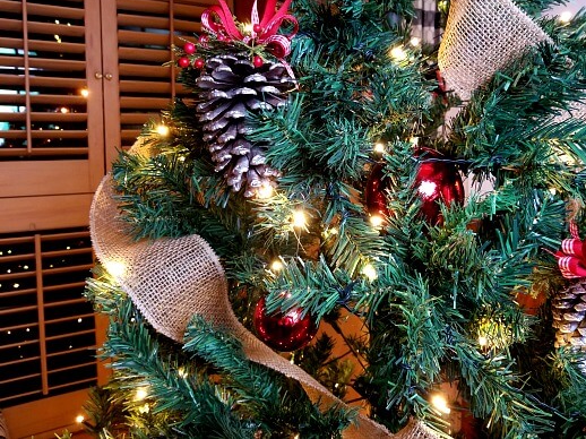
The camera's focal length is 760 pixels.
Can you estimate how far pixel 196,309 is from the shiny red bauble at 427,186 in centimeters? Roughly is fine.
24
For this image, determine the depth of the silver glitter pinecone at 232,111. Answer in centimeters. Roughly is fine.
66
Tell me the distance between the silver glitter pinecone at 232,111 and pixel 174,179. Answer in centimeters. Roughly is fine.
12
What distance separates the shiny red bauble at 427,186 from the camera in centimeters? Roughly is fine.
68
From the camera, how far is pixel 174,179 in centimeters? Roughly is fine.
74
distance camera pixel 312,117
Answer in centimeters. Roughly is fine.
68
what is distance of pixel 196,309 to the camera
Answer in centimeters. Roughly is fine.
69
